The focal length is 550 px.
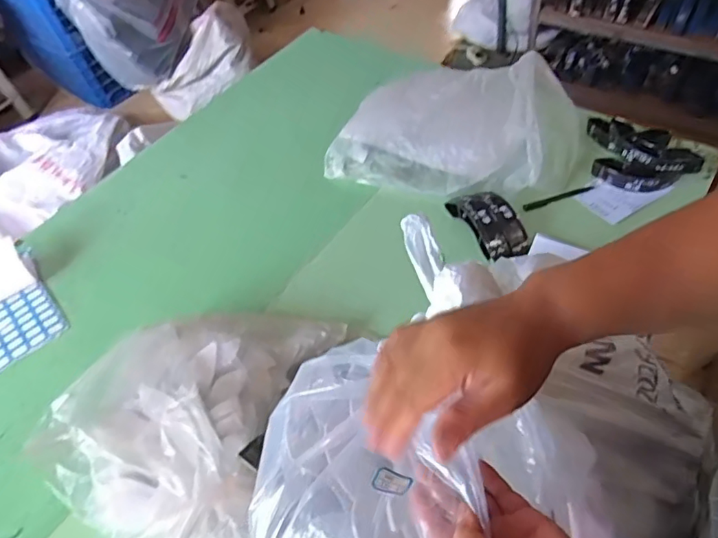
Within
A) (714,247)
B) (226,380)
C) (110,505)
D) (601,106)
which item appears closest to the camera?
(714,247)

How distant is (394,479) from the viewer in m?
0.410

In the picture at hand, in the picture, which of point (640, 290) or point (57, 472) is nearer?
point (640, 290)

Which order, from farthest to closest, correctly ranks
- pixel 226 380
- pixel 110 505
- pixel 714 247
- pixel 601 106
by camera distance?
pixel 601 106, pixel 226 380, pixel 110 505, pixel 714 247

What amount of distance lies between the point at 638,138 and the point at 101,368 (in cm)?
91.9

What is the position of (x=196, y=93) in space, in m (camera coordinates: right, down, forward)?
(-0.627, -0.698, 2.207)

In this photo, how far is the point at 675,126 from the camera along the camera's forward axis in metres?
1.877

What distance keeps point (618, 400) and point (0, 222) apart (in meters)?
2.118

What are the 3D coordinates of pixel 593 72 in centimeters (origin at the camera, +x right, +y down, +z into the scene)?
(92.9, -77.9, 202.4)

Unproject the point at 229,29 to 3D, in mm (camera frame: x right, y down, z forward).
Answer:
(-498, -945, 2161)

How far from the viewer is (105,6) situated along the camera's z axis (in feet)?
6.413

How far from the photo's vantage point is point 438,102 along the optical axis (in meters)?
0.996

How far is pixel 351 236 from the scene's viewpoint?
1010 mm

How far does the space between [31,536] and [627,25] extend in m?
2.016

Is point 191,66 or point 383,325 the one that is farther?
point 191,66

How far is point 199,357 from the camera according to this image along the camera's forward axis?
0.778 m

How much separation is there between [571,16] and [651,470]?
5.738ft

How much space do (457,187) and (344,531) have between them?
24.98 inches

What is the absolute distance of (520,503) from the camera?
0.405 metres

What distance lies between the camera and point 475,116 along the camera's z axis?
0.976 meters

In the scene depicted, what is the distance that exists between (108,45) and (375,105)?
140.5 cm

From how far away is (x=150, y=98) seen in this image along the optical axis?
2397mm

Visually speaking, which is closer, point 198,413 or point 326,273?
point 198,413
